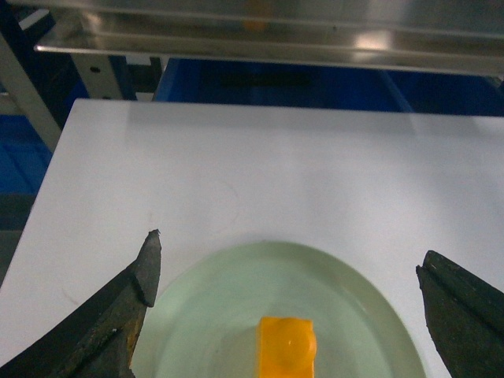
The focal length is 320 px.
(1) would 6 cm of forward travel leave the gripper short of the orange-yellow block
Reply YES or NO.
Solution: NO
